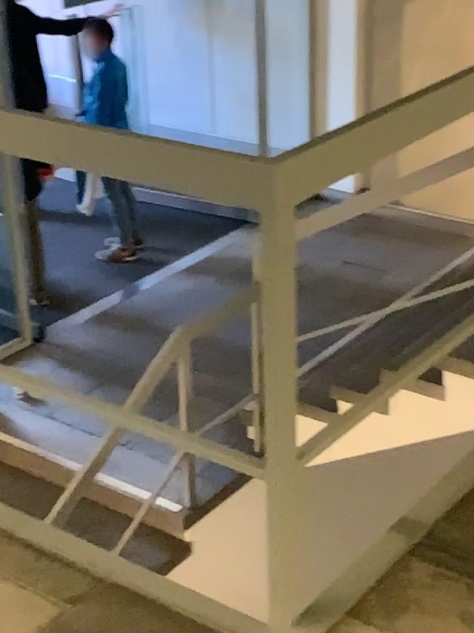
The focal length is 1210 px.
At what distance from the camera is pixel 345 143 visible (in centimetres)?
197

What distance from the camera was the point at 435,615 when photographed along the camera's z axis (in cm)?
224

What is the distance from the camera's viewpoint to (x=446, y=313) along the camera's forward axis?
268 cm

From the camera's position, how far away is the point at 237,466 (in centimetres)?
222

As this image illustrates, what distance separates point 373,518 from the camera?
244cm

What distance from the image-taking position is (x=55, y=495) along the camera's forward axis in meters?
2.48

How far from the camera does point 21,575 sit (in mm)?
2372

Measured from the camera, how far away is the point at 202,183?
195cm

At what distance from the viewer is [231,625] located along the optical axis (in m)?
2.21
